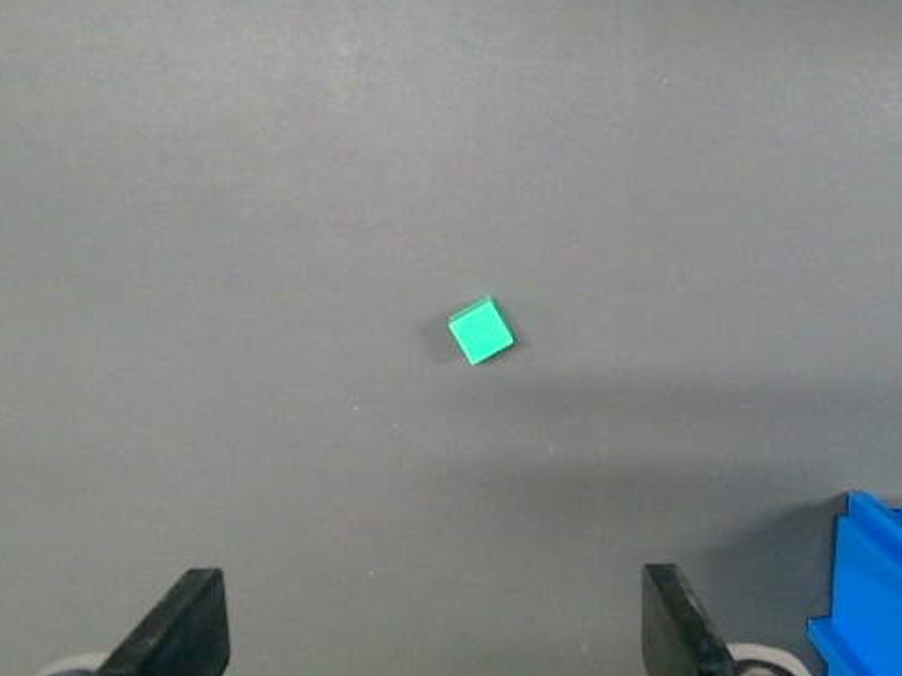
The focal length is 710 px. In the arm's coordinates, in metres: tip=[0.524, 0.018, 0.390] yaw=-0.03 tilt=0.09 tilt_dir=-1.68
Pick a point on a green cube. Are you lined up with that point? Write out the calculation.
Green cube: at (482, 331)
Spot straight below the gripper: (471, 339)
Offset right in the picture ≈ 0.008 m
Offset up in the picture ≈ 0.005 m
Picture right, in the arm's axes = (cos(yaw), sin(yaw)) = (cos(-0.03), sin(-0.03)) = (1.000, -0.030)
Picture up, in the arm's axes = (-sin(yaw), cos(yaw)) = (0.030, 1.000)
Move = offset right × picture right + offset up × picture up = 0.008 × (1.000, -0.030) + 0.005 × (0.030, 1.000) = (0.008, 0.005) m
Goal = tip + move = (0.524, 0.018) + (0.008, 0.005) = (0.532, 0.023) m
Length of the move = √(0.008² + 0.005²) = 0.009 m
Lined up (within 0.02 m)? 0.009 < 0.02, so yes
